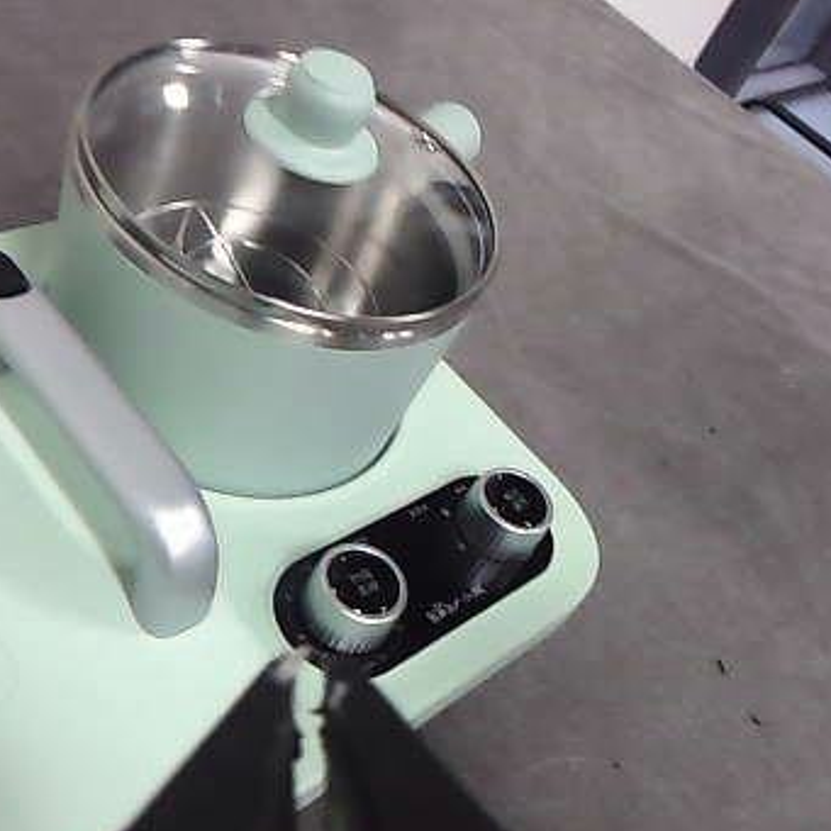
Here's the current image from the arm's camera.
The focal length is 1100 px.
Camera-to-lid near [288, 181] range? Tell me briefly. -> It's about 40.8 cm away.
Estimate the left/right move needed to align the gripper with the lid near [288, 181]. Tell me briefly. -> For the lid near [288, 181]: 0.9 cm left.
